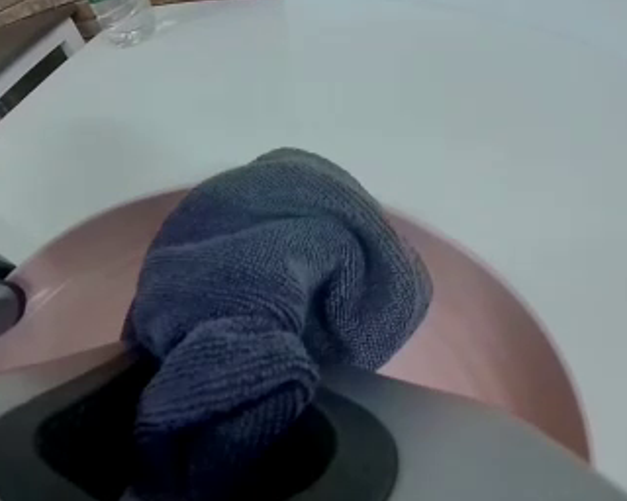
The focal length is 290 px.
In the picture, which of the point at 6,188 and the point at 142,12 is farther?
the point at 142,12

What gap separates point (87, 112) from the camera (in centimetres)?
19.4

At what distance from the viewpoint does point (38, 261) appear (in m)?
0.10

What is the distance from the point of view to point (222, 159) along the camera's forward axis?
0.17m

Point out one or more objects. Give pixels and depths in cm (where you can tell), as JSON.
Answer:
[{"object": "round pink plate", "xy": [490, 333]}, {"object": "dark blue-grey cloth", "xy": [283, 273], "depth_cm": 8.6}]

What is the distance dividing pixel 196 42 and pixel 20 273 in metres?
0.28

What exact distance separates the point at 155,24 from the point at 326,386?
0.39 meters

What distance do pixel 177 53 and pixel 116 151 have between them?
0.459 feet

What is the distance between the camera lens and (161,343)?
77 mm

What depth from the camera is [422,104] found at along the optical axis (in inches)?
7.81

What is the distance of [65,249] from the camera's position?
10.1cm

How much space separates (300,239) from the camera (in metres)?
0.10

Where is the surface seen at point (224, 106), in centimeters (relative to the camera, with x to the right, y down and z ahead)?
(-6.0, -10.6, 19.5)

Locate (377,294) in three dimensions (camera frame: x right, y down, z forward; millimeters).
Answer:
(23, 16, 113)

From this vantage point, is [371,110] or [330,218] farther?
[371,110]

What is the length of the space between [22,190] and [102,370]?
8.03 inches

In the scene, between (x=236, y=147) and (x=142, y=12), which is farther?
(x=142, y=12)

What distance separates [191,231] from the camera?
0.09 m
